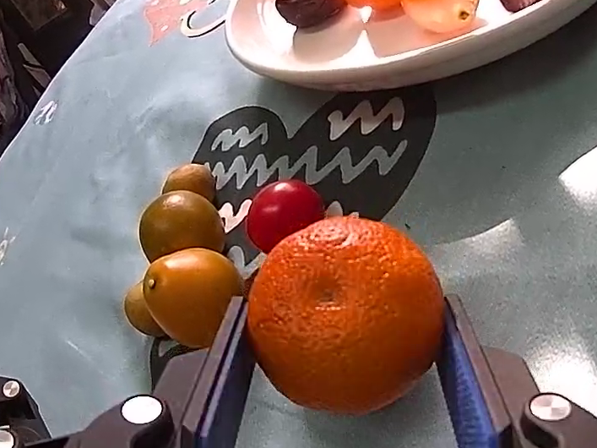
What is the depth value of the white plate?
(A) 10 inches
(B) 21 inches
(C) 2 inches
(D) 5 inches
-> (A)
the bigger orange fruit seen at <344, 300> broader than 4 inches
(A) Yes
(B) No
-> (B)
At what distance from the camera does the bigger orange fruit seen at <344, 300> appear?
(A) 7 inches
(B) 12 inches
(C) 4 inches
(D) 20 inches
-> (C)
